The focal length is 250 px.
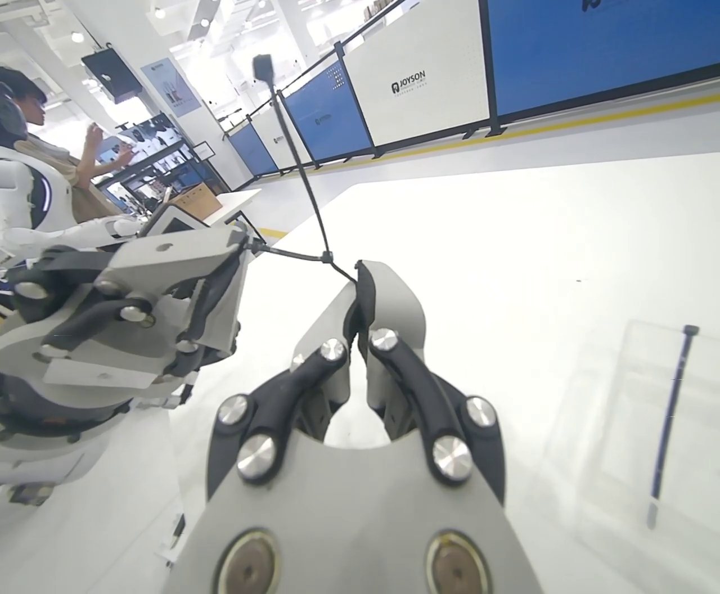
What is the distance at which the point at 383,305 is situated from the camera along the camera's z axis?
0.099 m

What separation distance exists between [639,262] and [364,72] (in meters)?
2.842

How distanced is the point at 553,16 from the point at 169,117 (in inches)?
161.82

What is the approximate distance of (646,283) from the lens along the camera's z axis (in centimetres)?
20.5

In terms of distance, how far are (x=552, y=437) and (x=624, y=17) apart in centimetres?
224.7

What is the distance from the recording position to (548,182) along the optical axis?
353 millimetres

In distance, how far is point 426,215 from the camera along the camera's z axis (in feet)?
1.383

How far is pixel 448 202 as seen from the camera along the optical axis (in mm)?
421

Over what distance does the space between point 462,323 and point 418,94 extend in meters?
2.561

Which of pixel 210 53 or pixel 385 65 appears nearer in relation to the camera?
pixel 385 65

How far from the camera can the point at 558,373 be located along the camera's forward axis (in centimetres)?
18.7

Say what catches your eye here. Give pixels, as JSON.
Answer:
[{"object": "clear sheet", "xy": [619, 405]}, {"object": "black zip tie", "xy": [301, 169]}]

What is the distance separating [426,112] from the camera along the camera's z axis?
7.405 feet

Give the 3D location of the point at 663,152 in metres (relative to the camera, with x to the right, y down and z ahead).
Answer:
(1.417, -0.628, 1.229)

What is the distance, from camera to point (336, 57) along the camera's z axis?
238.5cm

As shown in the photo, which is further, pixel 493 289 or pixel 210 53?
pixel 210 53

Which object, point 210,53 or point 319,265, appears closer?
point 319,265

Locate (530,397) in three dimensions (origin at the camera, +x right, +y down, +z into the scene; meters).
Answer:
(0.114, 0.087, 0.183)
